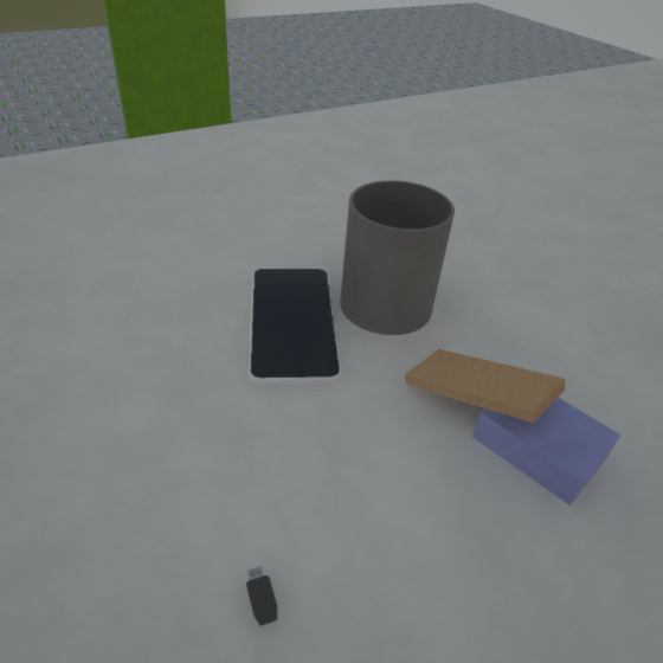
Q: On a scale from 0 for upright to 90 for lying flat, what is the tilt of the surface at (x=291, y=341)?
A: about 90 deg
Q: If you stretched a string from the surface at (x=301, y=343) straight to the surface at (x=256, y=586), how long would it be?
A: about 8.0 in
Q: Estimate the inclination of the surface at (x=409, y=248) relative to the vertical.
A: about 0 deg
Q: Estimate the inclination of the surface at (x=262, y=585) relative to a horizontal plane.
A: about 1 deg
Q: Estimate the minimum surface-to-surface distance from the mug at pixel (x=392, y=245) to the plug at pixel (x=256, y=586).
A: about 9.1 in
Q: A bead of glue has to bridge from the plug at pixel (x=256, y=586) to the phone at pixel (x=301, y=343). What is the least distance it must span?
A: about 5.8 in
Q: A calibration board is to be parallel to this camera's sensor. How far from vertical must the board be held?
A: about 40 deg
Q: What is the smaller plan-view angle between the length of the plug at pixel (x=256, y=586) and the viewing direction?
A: about 23 deg
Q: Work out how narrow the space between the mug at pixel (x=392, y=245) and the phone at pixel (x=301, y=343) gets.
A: about 0.3 in
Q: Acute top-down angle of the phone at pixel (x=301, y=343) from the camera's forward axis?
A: about 8 deg
